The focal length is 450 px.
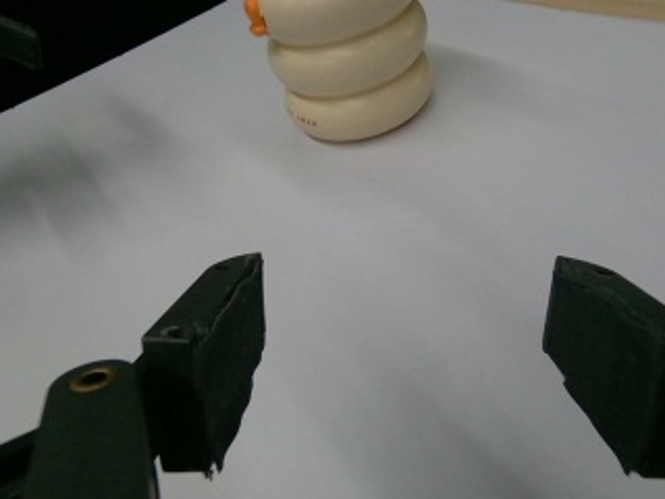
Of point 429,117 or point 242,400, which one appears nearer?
point 242,400

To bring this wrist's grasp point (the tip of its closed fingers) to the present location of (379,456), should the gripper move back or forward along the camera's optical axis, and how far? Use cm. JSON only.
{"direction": "forward", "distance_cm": 5.1}

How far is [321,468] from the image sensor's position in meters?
0.17

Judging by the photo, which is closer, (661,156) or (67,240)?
(661,156)

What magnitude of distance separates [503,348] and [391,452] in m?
0.06

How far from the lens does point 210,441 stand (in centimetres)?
7.2

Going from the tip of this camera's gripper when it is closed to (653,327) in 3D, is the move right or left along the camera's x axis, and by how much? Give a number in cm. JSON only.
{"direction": "right", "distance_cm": 3.3}

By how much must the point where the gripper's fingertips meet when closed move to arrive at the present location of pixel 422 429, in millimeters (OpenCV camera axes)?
(17, 60, 52)

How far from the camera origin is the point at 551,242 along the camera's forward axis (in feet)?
0.66

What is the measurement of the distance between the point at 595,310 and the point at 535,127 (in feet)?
0.70

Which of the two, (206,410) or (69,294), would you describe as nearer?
(206,410)

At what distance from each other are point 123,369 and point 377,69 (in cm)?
23.1

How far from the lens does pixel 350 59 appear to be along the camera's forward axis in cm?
25.1

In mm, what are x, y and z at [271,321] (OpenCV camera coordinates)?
(-29, 34, 218)

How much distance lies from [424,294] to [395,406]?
0.05 meters

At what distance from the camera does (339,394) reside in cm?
18.3

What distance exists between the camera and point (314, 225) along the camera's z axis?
0.25 m

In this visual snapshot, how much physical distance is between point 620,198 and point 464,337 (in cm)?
10.7

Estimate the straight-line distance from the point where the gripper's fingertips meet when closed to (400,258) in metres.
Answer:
0.11

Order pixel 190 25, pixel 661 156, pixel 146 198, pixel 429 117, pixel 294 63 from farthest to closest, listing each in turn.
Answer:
pixel 190 25
pixel 146 198
pixel 429 117
pixel 294 63
pixel 661 156

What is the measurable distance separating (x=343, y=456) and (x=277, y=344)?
2.41 inches

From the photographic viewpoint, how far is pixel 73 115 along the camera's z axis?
456mm

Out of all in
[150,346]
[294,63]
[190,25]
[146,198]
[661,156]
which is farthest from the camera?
[190,25]

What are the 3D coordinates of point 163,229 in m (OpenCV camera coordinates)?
(-0.106, -0.012, 0.292)

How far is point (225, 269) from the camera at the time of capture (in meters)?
0.09

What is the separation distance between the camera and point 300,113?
0.29 metres

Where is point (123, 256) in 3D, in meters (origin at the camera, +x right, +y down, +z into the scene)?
(-0.127, 0.004, 0.285)
